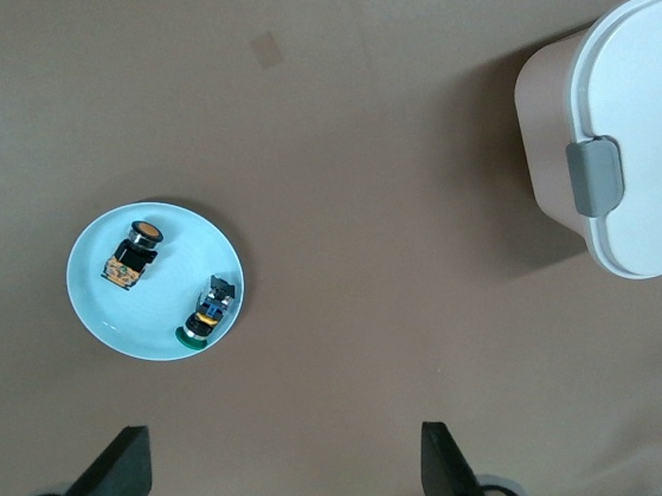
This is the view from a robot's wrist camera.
(1) Please determine how far apart the spot at pixel (372,278) and the spot at pixel (19,75) are. Report lengths in m.
Solution: about 0.416 m
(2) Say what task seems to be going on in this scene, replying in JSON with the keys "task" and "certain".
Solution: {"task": "possibly picking up or placing small items on a plate", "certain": false}
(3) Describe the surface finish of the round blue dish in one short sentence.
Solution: It is smooth and plain, with a slight shine.
(4) From the viewpoint of this shot, is the plate at pixel (95,304) under 0.33 m away?
Solution: no
(5) depth from camera for the spot at pixel (130,262)
Report lengths in m.
Solution: about 0.466 m
(6) How long would a straight line from the plate at pixel (95,304) to the spot at pixel (476,456) be? Report lengths in m.
Solution: about 0.551 m
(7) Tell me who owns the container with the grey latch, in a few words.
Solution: Can't tell from the photo.
